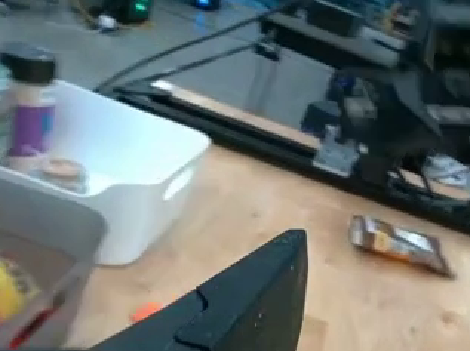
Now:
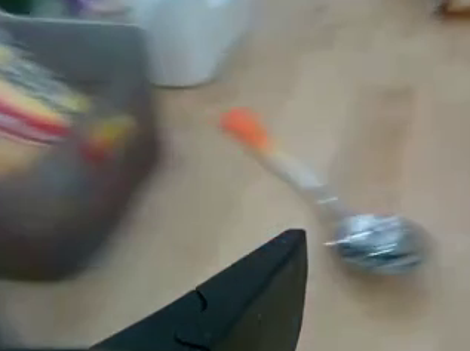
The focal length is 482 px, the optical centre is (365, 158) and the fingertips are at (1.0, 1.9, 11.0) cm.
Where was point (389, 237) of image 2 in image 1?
out of view
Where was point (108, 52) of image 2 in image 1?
[56, 226]
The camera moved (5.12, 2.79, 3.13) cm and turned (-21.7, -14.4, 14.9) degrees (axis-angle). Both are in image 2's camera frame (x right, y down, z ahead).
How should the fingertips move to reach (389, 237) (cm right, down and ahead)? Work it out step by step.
In image 1: out of view, so can't triangulate
Depth ~ 25.1 cm
Right of the camera = (x - centre x) * depth / focal length = (389 - 365) * 25.1 / 482 = 1.2 cm
Down from the camera = (y - centre y) * depth / focal length = (237 - 158) * 25.1 / 482 = 4.1 cm
Offset = (right, down, depth) - fingertips = (1.2, 4.1, 25.1) - (1.0, 1.9, 11.0) = (0.2, 2.2, 14.1) cm
If I closed now, would that point be between the fingertips? no
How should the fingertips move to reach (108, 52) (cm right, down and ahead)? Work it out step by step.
In image 1: (56, 226)
Lens distortion: small
With the camera's turn undone = (56, 226) rotated by (21.7, 14.4, -14.9) degrees = (209, 99)
Disparity in x = 209 - 108 = 101 px
Pixels from centre = 209 - 365 = -156 px
Depth = (focal length * move right - pixels from centre * move ahead) / disparity = (482 * 5.12 - (-156) * 3.13) / 101 = (2467.84 - (-488.28)) / 101 = 2956.12 / 101 = 29.3 cm
Right of the camera ~ -15.8 cm
Down from the camera ~ -6.5 cm
Offset = (right, down, depth) - fingertips = (-15.8, -6.5, 29.3) - (1.0, 1.9, 11.0) = (-16.8, -8.4, 18.3) cm
If I closed now, would that point be between the fingertips? no
